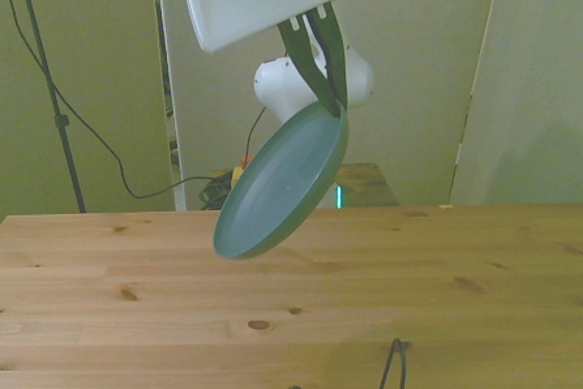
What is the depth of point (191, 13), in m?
0.452
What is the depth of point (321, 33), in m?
0.475
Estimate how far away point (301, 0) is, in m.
0.460
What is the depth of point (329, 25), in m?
0.474
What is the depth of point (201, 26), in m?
0.454
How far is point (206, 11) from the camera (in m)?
0.453
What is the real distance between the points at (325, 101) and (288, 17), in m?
0.083
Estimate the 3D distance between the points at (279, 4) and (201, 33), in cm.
7.5
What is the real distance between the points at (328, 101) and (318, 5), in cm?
8.5
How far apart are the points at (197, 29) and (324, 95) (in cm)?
13.4
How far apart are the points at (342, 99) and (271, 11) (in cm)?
10.5
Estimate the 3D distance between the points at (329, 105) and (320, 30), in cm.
6.8
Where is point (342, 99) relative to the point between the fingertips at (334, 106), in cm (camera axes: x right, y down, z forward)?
0.5, -0.3, -1.2
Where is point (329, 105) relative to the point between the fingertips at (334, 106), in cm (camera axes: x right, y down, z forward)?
-0.7, 0.2, -1.2
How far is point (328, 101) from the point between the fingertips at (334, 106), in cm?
1.6
